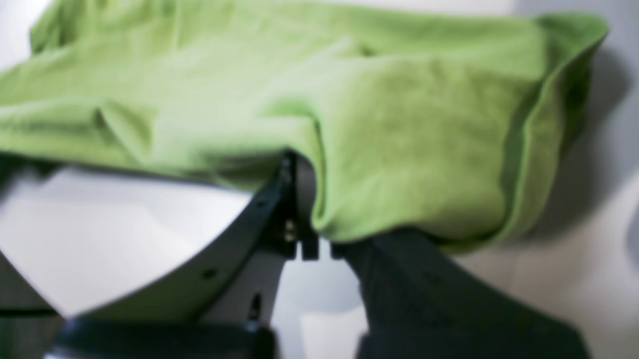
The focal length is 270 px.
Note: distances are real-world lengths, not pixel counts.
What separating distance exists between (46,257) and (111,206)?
0.080 meters

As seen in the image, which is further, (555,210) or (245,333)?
(555,210)

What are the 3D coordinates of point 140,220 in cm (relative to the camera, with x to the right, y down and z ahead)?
(-15.4, 3.5, 23.4)

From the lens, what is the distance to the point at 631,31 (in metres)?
0.190

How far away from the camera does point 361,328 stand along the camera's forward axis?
178 mm

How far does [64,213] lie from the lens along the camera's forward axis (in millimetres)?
252

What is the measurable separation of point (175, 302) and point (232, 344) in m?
0.019

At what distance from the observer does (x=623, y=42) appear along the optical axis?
189 millimetres

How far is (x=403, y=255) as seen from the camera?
0.220ft

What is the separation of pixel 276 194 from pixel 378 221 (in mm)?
33

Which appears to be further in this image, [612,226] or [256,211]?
[612,226]

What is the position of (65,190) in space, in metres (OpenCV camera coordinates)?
(-0.243, 0.010, 0.258)

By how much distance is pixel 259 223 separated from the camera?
2.95 inches

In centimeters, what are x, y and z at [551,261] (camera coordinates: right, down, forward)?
(14.1, 4.9, 16.5)

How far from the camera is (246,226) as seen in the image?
2.94 inches

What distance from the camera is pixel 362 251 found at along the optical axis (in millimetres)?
81

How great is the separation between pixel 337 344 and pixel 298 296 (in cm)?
4.0

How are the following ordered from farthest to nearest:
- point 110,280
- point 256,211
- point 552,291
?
point 110,280 > point 552,291 > point 256,211

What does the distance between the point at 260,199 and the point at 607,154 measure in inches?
8.79

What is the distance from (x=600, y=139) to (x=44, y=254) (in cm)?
45.4

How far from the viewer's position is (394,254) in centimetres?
6.7

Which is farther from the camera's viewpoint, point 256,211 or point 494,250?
point 494,250

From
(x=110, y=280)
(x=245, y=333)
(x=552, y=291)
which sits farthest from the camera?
(x=110, y=280)
